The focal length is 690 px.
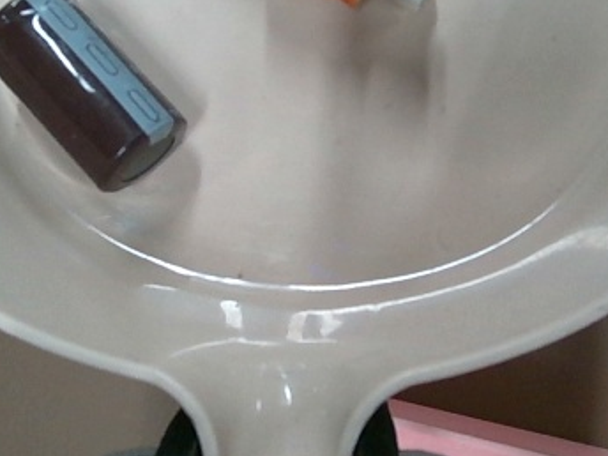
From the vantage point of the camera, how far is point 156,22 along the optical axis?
0.204 meters

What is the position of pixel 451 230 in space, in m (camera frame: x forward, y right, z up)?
(0.194, 0.042, -0.001)

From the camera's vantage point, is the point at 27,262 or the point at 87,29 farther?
the point at 87,29

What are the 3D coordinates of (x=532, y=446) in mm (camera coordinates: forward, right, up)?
(317, 106, -100)

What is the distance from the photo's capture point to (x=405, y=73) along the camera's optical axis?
0.650 ft

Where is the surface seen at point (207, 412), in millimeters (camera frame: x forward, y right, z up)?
(139, -19, -37)

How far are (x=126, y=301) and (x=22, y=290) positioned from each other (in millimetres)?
26

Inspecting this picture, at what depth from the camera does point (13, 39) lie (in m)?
0.192

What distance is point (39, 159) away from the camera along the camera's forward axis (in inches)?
7.93

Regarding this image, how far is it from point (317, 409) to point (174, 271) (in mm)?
70

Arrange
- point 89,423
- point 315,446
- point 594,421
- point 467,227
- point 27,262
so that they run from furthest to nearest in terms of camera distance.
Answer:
point 89,423
point 594,421
point 467,227
point 27,262
point 315,446

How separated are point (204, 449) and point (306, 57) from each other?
0.116 m

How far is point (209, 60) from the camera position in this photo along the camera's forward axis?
203 millimetres

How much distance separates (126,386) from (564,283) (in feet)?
1.031

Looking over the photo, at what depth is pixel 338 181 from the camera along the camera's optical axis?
0.655 feet

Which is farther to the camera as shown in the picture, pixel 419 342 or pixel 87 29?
pixel 87 29

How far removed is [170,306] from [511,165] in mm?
102

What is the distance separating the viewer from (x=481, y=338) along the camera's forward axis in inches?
5.84

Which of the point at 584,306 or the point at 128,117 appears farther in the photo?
the point at 128,117

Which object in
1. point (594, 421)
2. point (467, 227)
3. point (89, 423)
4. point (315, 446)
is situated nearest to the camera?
point (315, 446)

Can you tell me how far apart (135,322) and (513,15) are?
0.135 metres

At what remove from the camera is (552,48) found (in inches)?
7.62

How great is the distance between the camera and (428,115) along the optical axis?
0.198 meters
